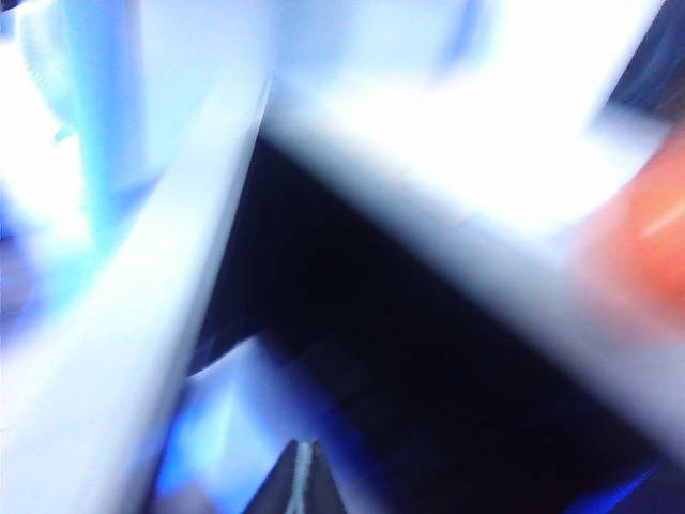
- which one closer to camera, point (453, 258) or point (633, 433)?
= point (633, 433)
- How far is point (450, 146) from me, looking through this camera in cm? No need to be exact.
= 36
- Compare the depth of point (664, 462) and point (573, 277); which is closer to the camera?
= point (664, 462)
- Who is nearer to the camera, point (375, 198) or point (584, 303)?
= point (584, 303)
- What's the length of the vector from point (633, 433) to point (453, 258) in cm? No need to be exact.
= 11
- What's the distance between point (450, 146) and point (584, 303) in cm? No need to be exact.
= 16
